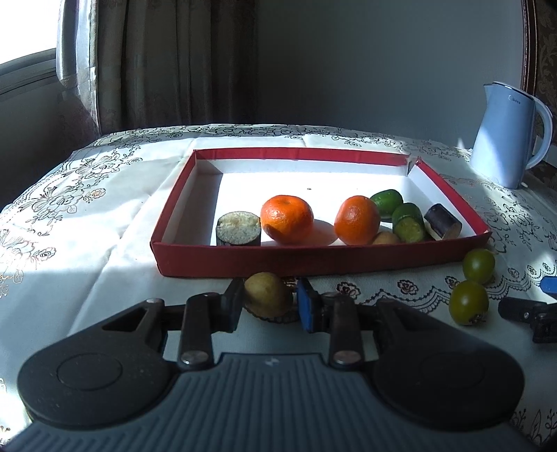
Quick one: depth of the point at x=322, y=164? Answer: 341 millimetres.
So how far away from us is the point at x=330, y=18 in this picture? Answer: 917 millimetres.
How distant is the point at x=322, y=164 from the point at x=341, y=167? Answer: 28 millimetres.
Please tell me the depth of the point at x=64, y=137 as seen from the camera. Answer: 541 millimetres.
